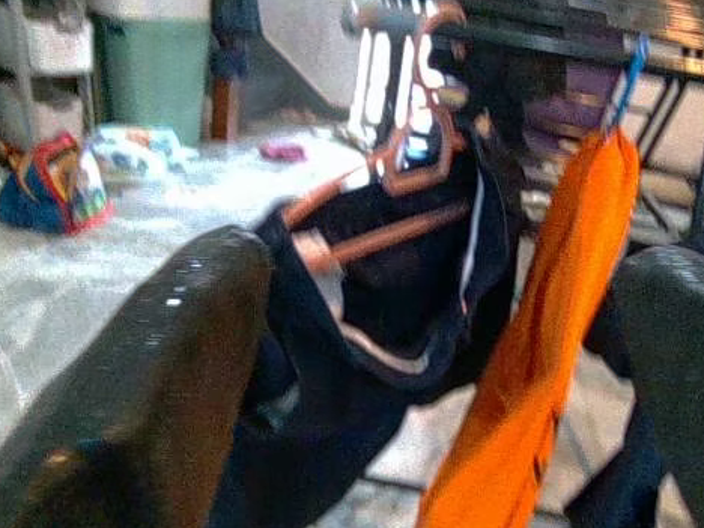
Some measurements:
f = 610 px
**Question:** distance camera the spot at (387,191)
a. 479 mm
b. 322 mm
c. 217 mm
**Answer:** a

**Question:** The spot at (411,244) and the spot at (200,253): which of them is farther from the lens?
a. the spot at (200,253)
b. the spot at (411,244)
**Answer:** b

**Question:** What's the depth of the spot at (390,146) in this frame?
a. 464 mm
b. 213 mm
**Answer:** a

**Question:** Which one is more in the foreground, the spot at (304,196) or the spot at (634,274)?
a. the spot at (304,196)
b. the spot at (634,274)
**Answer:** b

